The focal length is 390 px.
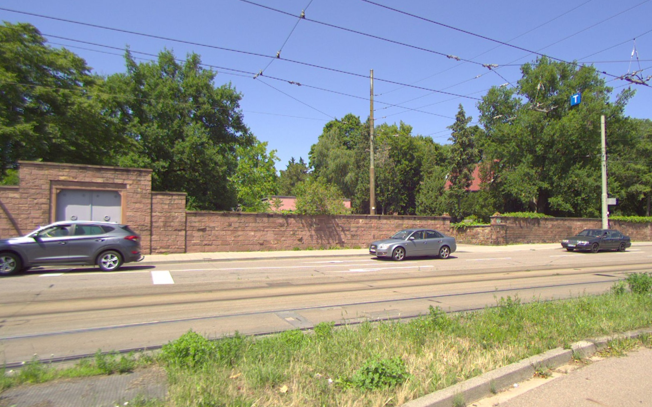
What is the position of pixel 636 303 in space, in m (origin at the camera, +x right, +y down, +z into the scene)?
(5.02, 1.55, 6.04)

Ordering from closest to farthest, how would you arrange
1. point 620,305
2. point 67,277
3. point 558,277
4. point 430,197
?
point 620,305
point 558,277
point 67,277
point 430,197

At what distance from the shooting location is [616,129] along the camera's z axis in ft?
139

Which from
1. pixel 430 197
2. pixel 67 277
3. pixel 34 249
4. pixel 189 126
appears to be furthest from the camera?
pixel 430 197

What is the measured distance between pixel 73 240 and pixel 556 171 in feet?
146

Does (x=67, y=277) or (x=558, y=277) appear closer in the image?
(x=558, y=277)

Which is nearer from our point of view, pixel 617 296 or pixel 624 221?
pixel 617 296

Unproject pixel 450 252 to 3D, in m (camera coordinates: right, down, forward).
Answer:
(6.16, 2.35, 19.11)

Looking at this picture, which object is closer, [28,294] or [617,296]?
[617,296]

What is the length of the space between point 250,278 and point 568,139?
47349 millimetres

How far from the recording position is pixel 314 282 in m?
10.7

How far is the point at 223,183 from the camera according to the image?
3496 cm

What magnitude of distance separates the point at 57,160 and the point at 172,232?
762cm

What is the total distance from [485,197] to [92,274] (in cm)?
4398

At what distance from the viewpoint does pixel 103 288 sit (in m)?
9.67

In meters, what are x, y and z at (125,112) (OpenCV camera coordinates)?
(-16.47, -7.16, 33.78)

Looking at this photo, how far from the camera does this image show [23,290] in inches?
391

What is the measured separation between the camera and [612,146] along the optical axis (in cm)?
4317

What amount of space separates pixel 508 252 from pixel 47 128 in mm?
24546

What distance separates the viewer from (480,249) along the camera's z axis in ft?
72.2

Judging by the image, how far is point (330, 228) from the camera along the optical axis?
22471 millimetres

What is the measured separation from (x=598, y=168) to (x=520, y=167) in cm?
933

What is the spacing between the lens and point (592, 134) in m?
40.2
